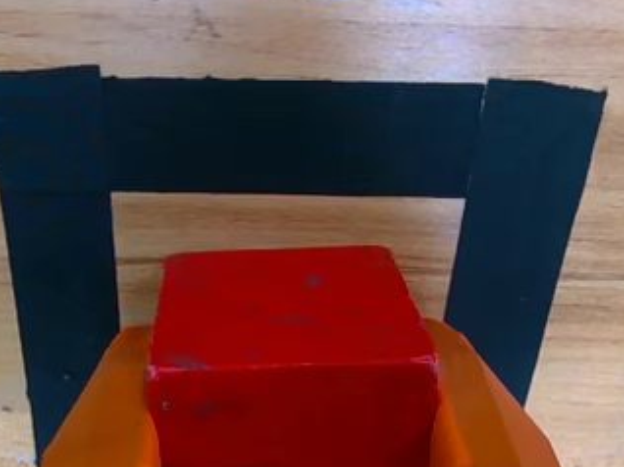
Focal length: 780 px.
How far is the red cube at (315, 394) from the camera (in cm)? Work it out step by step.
Physical size ≈ 4.1 cm
Opposite edges: (150, 404), (438, 388)
Size in pixels = √((438 − 150)² + (404 − 388)²) = 288 px
Distance = focal length × physical size / size in pixels = 780 × 4.1 / 288 = 11.1 cm
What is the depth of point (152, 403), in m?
0.11
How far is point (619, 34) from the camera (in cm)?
12.1
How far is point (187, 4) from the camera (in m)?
0.12
